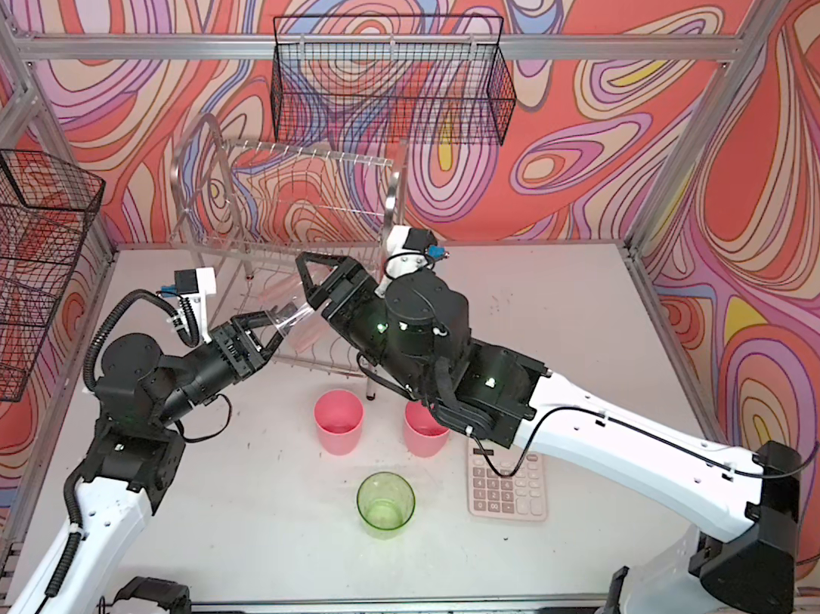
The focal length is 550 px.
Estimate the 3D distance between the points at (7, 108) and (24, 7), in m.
0.16
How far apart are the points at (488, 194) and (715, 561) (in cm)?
85.7
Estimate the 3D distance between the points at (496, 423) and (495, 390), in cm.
2.9
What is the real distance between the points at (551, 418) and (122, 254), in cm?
105.1
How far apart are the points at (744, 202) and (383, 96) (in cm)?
64.7
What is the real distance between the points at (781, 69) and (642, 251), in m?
0.48
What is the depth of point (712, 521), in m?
0.43
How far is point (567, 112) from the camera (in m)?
1.05
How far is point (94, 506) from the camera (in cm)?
50.6
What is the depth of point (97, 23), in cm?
90.8
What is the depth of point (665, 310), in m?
1.19
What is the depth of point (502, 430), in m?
0.49
